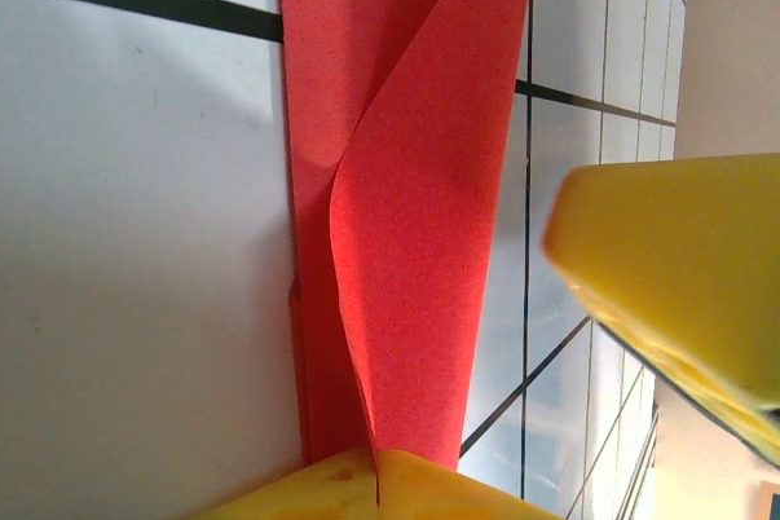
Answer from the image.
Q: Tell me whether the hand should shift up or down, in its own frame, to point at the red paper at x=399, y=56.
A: Move the gripper up.
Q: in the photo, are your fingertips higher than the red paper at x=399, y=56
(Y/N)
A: N.
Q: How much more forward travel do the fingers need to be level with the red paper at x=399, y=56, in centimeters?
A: Around 3.9 cm to go.
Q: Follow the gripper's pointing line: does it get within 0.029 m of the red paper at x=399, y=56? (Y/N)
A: N
